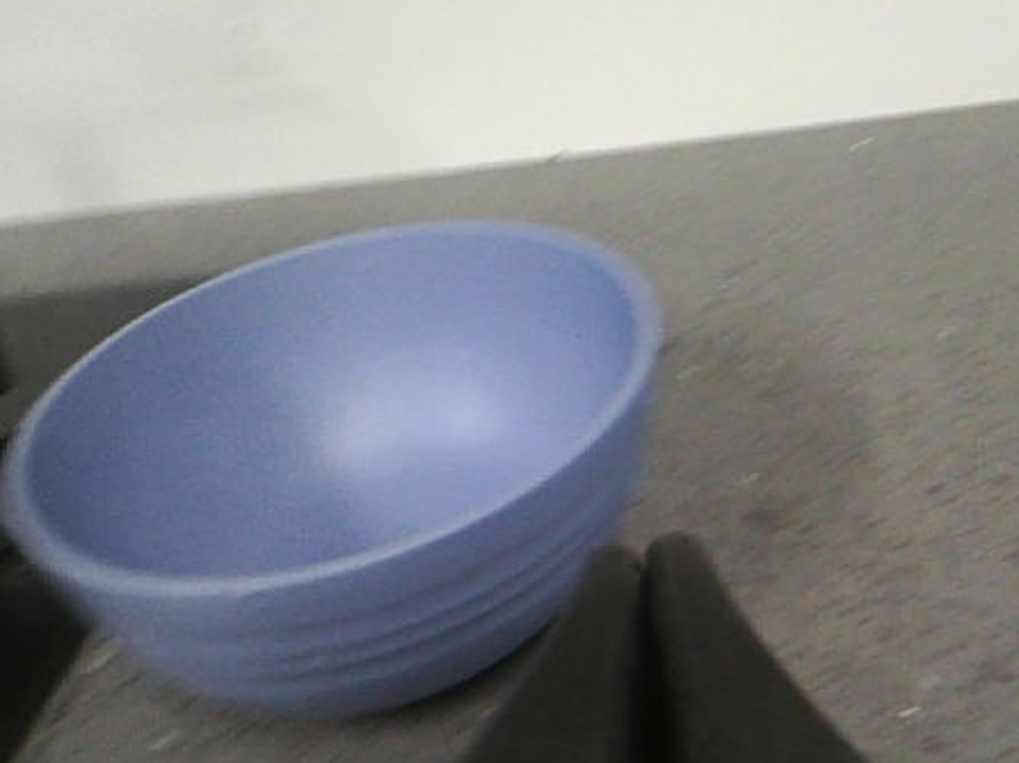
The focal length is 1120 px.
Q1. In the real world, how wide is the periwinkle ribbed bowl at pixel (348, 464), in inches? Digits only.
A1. 4.9

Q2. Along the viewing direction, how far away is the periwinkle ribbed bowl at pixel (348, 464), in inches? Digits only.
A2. 13.2

